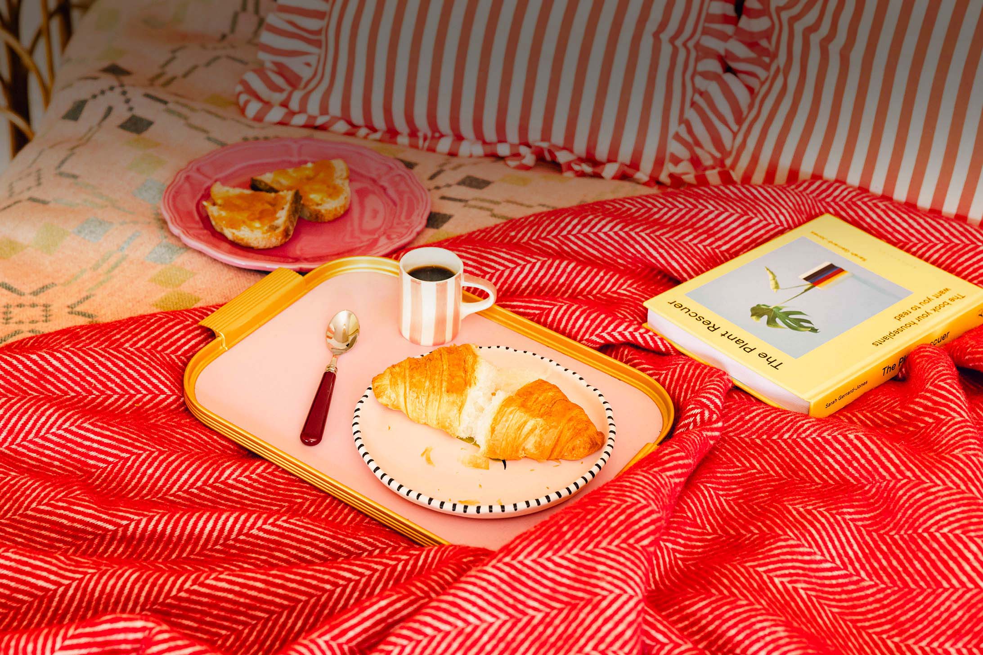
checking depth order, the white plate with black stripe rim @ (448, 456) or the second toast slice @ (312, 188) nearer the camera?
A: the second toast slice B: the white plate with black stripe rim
B

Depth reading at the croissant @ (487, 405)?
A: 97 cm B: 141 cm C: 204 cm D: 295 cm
A

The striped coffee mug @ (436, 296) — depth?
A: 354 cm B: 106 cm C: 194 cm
B

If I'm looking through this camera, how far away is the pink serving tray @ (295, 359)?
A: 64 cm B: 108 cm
B

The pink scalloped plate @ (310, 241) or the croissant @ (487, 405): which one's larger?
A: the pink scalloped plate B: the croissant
A

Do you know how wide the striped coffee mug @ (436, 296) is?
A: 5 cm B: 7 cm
B

